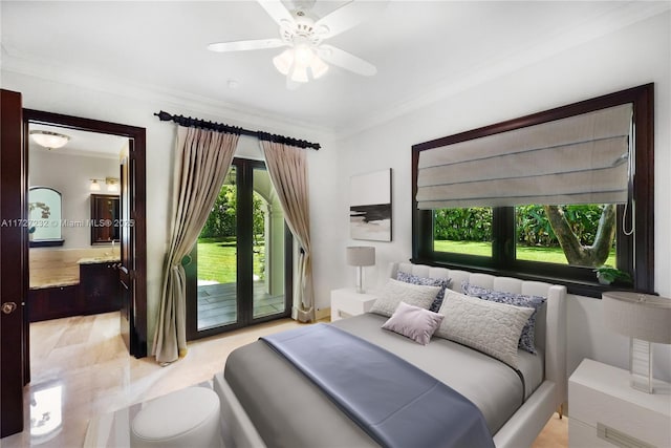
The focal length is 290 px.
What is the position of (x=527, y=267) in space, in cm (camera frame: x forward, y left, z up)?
(241, -161, -36)

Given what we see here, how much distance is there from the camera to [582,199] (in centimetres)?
200

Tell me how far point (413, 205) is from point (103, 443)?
3.16m

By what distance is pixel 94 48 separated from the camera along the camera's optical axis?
88.9 inches

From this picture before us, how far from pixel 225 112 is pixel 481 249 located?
3.15m

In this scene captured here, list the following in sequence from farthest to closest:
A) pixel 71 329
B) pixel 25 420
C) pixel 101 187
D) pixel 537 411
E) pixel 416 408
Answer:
pixel 101 187 > pixel 71 329 > pixel 25 420 > pixel 537 411 > pixel 416 408

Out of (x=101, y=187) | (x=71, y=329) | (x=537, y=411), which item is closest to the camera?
(x=537, y=411)

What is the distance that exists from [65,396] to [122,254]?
5.20 ft

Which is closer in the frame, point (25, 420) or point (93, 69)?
point (25, 420)

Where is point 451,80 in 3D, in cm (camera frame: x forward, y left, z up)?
(273, -110, 136)

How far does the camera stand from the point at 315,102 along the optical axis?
3.28 meters

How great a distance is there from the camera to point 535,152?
2242 millimetres

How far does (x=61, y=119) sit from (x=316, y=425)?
318 centimetres

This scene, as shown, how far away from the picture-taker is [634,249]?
1.83 meters

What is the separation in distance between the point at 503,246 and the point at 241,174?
297cm

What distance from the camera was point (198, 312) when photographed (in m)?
3.36

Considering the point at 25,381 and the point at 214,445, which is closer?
the point at 214,445

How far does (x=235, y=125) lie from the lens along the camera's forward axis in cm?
346

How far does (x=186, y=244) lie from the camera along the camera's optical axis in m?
3.09

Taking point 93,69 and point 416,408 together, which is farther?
point 93,69

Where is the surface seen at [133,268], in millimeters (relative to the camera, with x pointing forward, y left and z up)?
(2934, 2058, -449)

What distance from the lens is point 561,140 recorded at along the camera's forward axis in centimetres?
211

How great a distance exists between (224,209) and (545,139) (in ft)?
10.7
